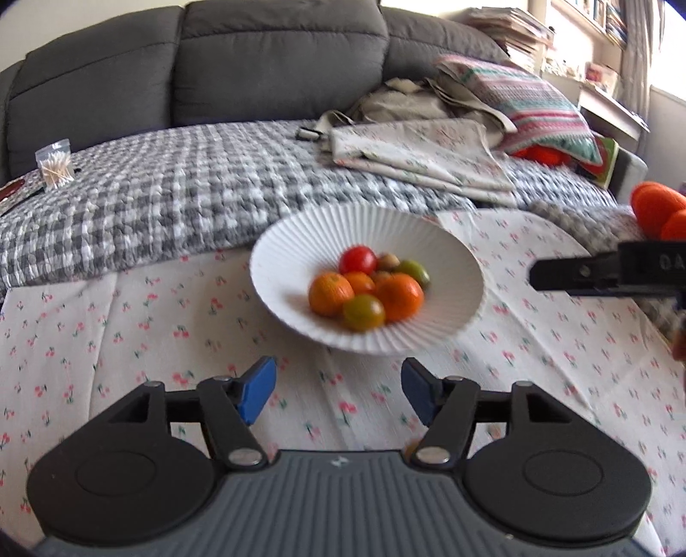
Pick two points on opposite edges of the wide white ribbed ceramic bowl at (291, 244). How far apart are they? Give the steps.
Physical size ≈ 20.6 cm
Opposite edges: (251, 256), (480, 302)
Size in pixels = √((480 - 251)² + (302 - 256)²) = 234 px
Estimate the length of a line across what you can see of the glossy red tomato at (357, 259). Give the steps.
Physical size ≈ 3.5 cm
Opposite edges: (339, 259), (376, 260)
Size in pixels = √((376 - 339)² + (260 - 259)²) = 37 px
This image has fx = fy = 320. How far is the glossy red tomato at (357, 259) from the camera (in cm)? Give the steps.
Distance = focal length · physical size / size in pixels = 320 · 3.5 / 37 = 30.3 cm
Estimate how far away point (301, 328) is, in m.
0.22
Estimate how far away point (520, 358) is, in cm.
25.5
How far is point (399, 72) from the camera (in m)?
0.77
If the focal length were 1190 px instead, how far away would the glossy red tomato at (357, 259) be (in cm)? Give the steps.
Distance = focal length · physical size / size in pixels = 1190 · 3.5 / 37 = 112.6 cm
